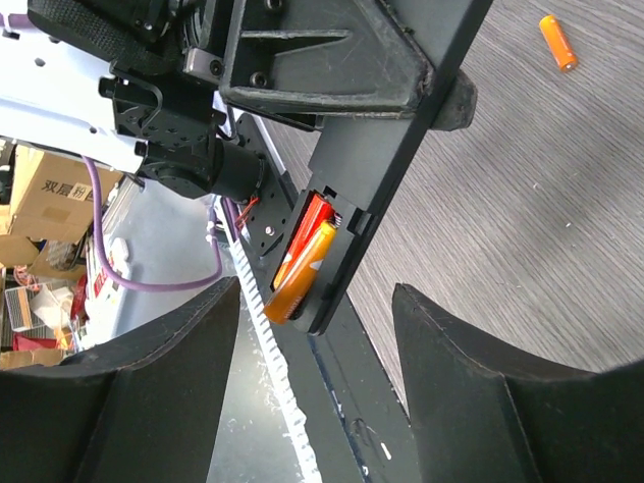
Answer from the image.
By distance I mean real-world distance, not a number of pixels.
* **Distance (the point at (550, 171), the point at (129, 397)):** 279 millimeters.
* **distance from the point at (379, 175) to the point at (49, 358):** 3276 millimeters.
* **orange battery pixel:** (300, 272)
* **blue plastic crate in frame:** False.
